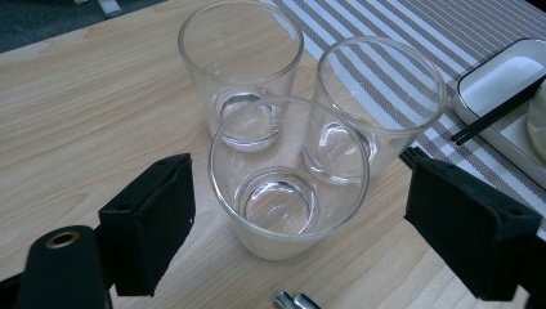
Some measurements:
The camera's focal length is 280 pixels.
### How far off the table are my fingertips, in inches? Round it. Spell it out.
Four inches

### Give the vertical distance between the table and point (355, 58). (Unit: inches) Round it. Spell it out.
Three inches

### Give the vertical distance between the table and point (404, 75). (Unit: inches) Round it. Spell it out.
Three inches

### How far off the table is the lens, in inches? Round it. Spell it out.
Eight inches

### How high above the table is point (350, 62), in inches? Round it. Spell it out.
Three inches

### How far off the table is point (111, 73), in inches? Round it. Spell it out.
Zero inches

